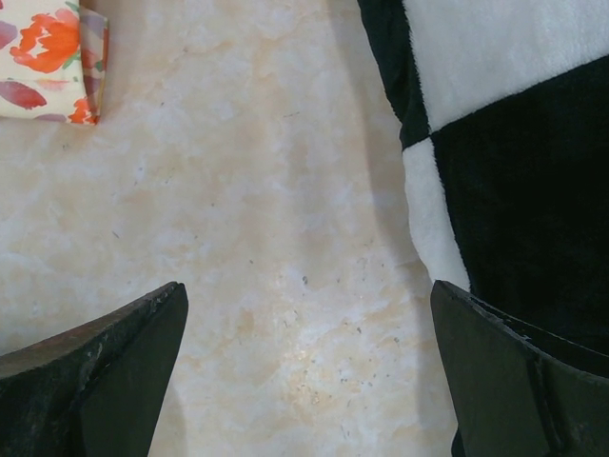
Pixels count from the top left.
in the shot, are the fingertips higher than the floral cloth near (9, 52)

no

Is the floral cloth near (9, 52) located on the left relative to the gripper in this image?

yes

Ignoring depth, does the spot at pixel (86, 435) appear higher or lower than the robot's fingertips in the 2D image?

lower

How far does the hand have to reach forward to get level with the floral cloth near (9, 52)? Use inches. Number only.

7.7

